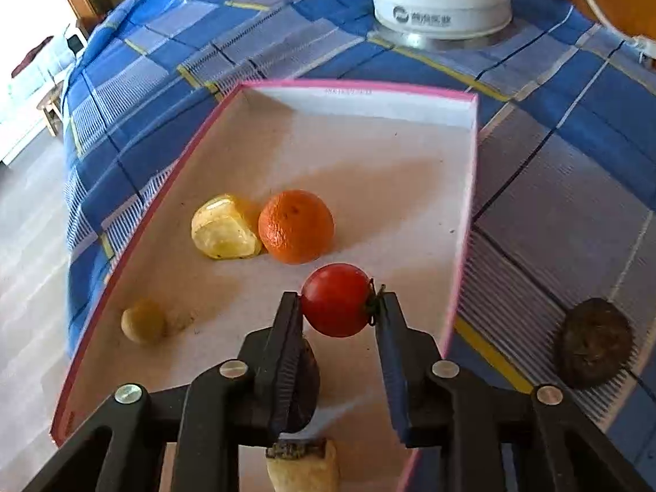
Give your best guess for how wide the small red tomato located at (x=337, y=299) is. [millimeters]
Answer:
My estimate is 23 millimeters.
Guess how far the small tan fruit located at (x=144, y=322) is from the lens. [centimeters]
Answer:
The small tan fruit located at (x=144, y=322) sits about 16.8 centimeters away.
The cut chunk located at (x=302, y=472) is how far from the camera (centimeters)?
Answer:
About 10.7 centimeters from the camera.
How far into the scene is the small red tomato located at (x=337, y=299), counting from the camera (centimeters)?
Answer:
I'd estimate 11.0 centimeters.
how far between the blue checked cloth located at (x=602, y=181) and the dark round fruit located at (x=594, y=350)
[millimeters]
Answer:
124 millimeters or so.
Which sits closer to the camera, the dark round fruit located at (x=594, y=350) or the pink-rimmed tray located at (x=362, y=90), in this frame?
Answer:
The dark round fruit is closer to the camera.
